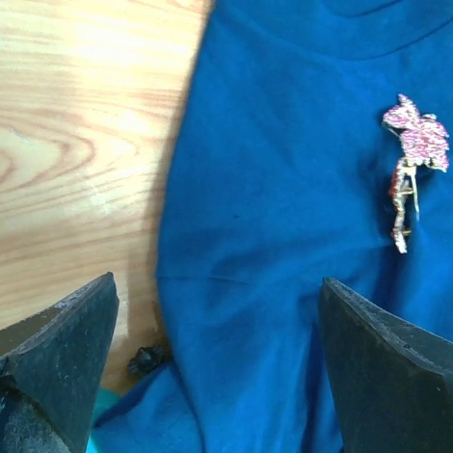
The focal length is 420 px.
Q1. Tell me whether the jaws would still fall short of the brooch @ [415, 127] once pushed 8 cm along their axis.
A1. Yes.

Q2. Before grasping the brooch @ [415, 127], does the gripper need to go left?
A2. No.

